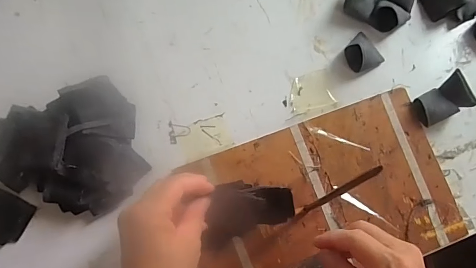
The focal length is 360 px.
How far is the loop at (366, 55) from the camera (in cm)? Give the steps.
Opposite edges: (351, 39), (372, 69)
Real span: about 4.1 cm
Span in pixels = sqrt((372 - 351)^2 + (69 - 39)^2) = 37 px
Depth = focal length * real span / span in pixels = 360 * 4.1 / 37 = 39.9 cm
